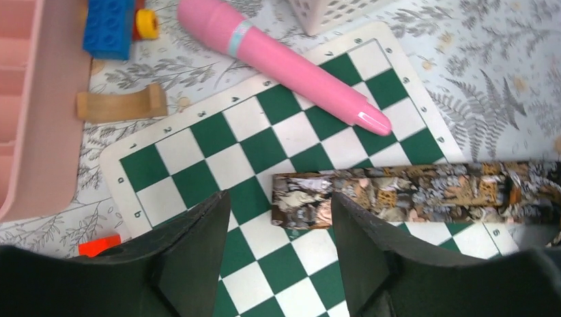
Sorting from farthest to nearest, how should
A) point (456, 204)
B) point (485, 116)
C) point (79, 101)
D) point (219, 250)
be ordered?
1. point (485, 116)
2. point (456, 204)
3. point (79, 101)
4. point (219, 250)

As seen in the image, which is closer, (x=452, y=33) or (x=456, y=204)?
(x=456, y=204)

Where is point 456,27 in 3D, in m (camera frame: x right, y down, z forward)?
(0.200, -0.149, 0.332)

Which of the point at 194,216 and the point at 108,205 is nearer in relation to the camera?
the point at 194,216

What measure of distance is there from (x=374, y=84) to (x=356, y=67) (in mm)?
27

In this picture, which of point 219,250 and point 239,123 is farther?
point 239,123

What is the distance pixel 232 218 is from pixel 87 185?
144 millimetres

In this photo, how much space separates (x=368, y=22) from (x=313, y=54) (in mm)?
75

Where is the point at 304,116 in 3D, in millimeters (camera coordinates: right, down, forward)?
(25, -43, 304)

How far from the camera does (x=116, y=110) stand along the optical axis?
28.3cm

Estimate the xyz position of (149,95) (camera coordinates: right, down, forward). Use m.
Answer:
(-0.123, -0.060, 0.277)

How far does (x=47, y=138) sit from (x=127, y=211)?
9.1 centimetres

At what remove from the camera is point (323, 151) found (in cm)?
30.0

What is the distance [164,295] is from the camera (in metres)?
0.07

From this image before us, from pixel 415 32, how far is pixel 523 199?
21.0 centimetres

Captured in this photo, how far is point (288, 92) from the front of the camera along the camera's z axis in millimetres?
307

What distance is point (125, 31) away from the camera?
263 mm

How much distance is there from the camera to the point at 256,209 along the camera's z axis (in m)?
0.29

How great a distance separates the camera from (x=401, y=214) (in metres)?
0.29

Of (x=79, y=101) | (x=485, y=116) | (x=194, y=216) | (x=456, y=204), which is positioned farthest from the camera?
(x=485, y=116)

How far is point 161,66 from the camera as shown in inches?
11.95

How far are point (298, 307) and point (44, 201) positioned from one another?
23.9 cm

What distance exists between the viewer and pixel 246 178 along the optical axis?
291mm
